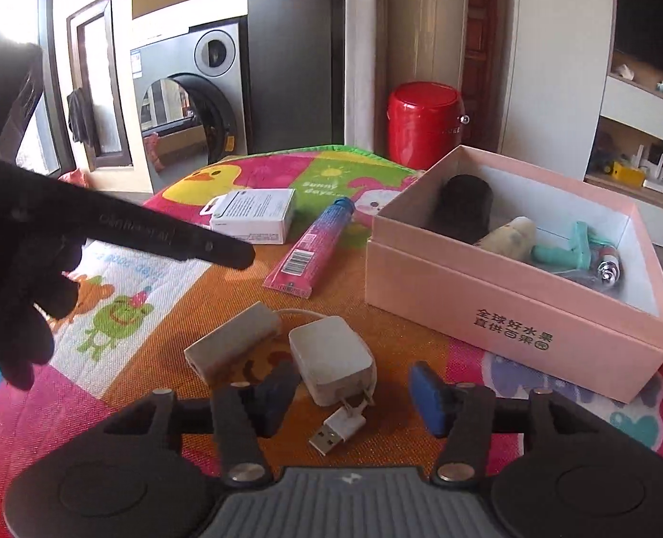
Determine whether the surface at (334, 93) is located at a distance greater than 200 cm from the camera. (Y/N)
N.
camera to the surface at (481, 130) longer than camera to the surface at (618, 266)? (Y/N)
Y.
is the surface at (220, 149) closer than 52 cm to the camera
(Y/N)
N.
